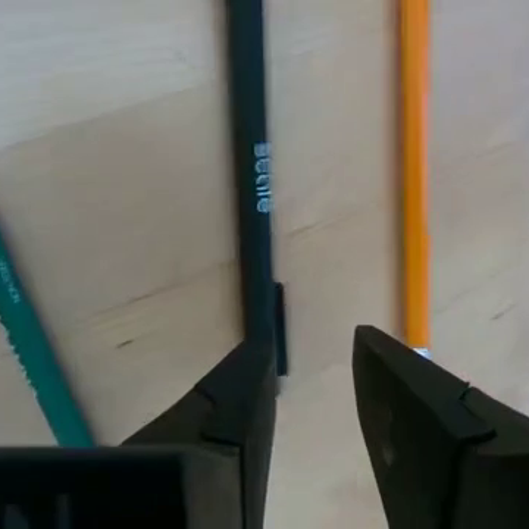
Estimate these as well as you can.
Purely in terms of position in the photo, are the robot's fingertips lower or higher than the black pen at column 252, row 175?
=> The robot's fingertips are lower in the photo.
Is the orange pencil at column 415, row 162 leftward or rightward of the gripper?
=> Right.
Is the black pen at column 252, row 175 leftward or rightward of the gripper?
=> Left.
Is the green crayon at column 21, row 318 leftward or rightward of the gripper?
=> Left.
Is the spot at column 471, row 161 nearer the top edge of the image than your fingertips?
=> Yes.
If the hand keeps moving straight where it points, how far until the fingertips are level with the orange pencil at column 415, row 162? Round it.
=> The orange pencil at column 415, row 162 is 5 cm ahead.
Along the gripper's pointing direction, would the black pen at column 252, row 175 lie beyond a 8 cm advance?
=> No.
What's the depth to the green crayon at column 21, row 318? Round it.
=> Roughly 11 cm from the viewpoint.
